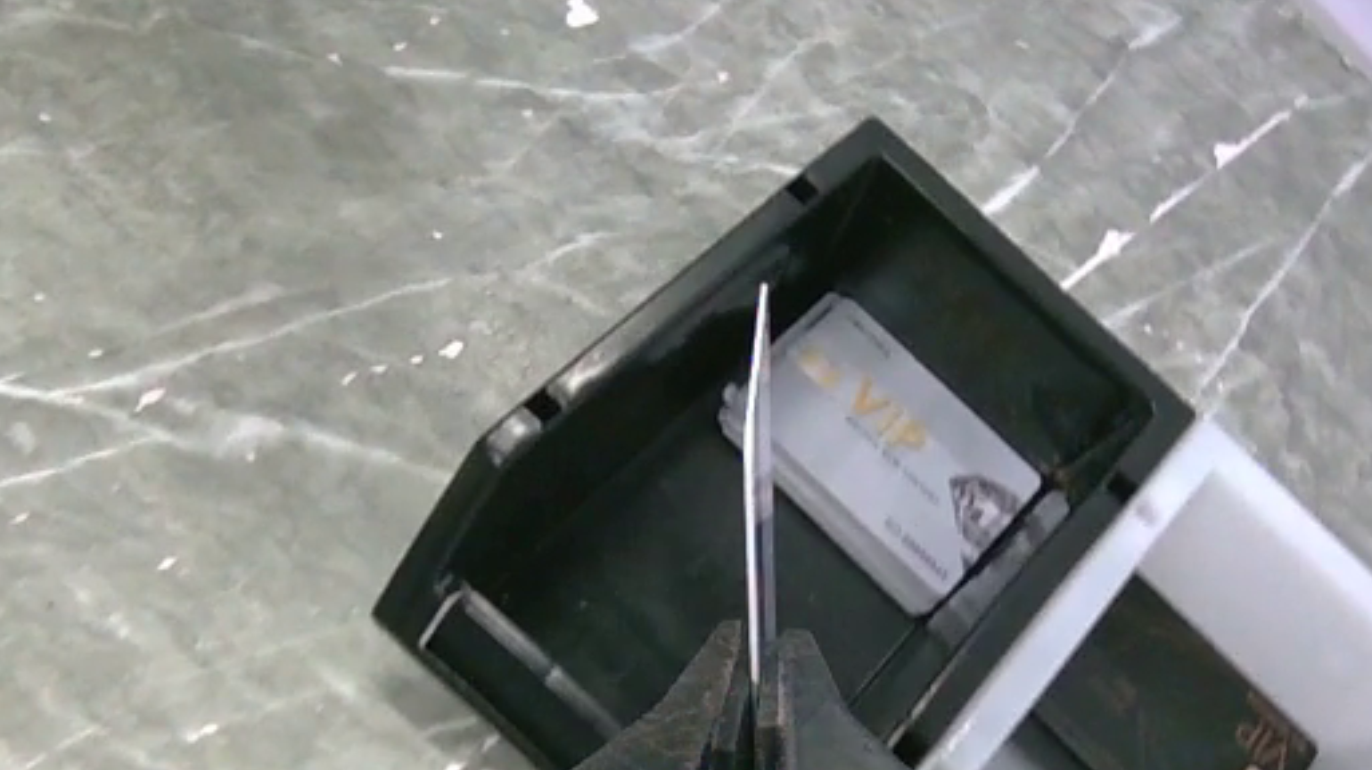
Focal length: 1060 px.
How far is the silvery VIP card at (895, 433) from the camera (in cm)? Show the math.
Real size ≈ 6.0 cm
Endpoints: (815, 519), (943, 383)
Size in the image = √((943 - 815)² + (519 - 383)²) = 187 px
Depth = focal length × real size / size in the image = 1060 × 6.0 / 187 = 34.0 cm
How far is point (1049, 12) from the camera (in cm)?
41.5
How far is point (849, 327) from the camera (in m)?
0.330
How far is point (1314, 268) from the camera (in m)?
0.408
